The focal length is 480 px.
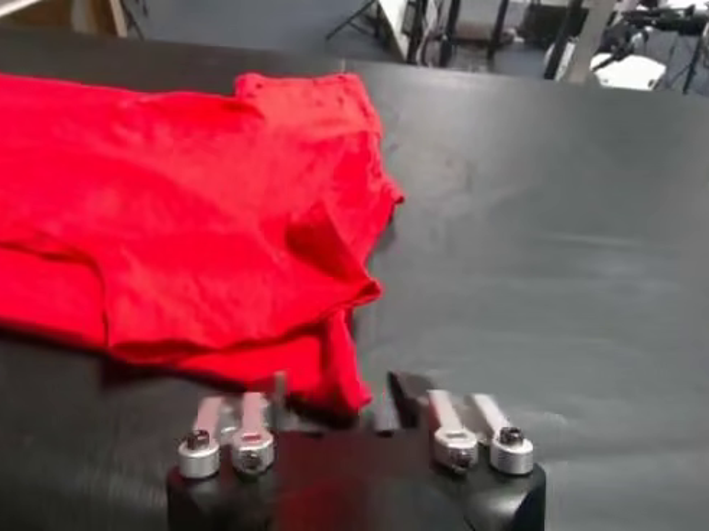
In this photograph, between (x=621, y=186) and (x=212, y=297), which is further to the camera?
(x=621, y=186)

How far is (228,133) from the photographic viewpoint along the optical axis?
42.8 centimetres

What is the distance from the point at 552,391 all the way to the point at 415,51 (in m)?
2.25

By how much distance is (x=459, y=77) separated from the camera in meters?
0.61

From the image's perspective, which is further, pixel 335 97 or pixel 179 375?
pixel 335 97

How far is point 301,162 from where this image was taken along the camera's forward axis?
398mm

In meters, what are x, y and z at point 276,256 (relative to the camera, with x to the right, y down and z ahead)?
(-0.051, -0.006, 0.306)

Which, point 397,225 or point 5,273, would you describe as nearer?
point 5,273

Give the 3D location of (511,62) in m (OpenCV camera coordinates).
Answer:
(0.998, -1.296, 3.130)

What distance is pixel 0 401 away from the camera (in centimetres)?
22.9

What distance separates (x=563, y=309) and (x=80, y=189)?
0.35 metres

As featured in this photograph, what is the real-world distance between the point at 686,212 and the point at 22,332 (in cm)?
50.9

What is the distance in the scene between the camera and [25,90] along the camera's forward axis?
0.46 meters

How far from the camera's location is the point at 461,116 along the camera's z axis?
0.52 meters

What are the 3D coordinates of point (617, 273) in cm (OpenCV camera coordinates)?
(18.8, 0.6, 35.5)

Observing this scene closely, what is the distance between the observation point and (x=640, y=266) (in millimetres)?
363

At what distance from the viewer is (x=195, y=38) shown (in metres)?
3.06

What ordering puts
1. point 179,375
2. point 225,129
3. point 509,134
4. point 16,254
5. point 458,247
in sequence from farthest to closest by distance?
point 509,134 > point 225,129 > point 458,247 > point 16,254 > point 179,375

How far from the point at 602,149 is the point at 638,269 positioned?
0.606 ft

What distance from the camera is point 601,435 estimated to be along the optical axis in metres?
0.26

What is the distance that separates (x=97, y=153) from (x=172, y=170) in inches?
2.84

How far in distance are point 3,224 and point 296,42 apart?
3.20 m

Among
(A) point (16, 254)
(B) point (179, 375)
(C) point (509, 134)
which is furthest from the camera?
(C) point (509, 134)
